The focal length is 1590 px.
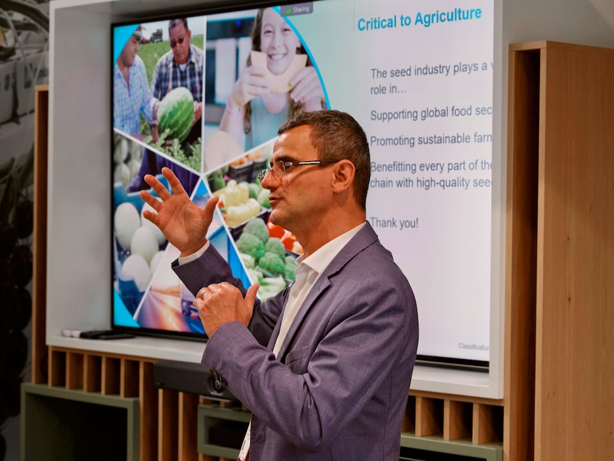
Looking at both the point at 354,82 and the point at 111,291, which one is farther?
the point at 111,291

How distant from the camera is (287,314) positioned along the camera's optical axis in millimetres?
3790

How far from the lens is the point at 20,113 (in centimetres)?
918

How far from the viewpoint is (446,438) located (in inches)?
215

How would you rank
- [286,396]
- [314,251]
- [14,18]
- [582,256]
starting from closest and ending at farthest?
[286,396] → [314,251] → [582,256] → [14,18]

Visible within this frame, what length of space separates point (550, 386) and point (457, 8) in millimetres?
1447

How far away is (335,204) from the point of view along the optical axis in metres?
3.66

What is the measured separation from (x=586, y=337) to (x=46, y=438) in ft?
10.5

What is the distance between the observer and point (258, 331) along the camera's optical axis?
4369 mm

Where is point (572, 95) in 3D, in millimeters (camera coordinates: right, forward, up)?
(884, 5289, 451)

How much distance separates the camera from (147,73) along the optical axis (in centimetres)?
737

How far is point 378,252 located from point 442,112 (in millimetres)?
2272

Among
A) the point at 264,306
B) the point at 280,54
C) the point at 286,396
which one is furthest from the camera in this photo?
the point at 280,54

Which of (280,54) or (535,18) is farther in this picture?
(280,54)

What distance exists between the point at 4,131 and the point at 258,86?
2.89 meters

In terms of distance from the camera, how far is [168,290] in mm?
7270

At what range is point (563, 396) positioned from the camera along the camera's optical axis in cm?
524

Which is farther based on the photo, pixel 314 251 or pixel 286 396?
pixel 314 251

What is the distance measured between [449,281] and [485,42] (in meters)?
0.87

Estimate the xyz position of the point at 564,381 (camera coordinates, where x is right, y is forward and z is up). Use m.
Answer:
(0.85, 5.24, -0.50)

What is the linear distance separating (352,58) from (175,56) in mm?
1252

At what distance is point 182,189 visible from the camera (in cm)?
418

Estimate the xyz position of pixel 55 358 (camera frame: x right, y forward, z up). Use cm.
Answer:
(-119, 750, -60)
